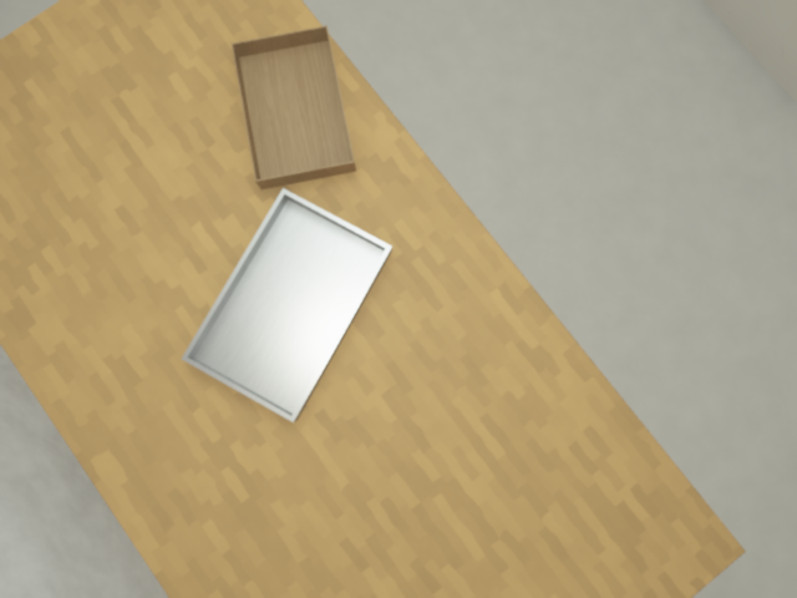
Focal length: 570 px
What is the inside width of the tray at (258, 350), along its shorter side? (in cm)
~15.5 cm

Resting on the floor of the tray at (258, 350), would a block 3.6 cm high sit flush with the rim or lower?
nope

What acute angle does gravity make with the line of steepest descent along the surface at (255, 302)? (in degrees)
~90 degrees

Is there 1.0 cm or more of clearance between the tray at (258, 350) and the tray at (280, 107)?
yep

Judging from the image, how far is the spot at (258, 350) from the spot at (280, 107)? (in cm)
~34.6 cm

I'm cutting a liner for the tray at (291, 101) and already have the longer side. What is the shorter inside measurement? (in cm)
~13.2 cm

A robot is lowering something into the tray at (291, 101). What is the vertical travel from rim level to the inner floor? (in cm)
~3.2 cm

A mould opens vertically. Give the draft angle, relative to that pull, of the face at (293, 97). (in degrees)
~90 degrees

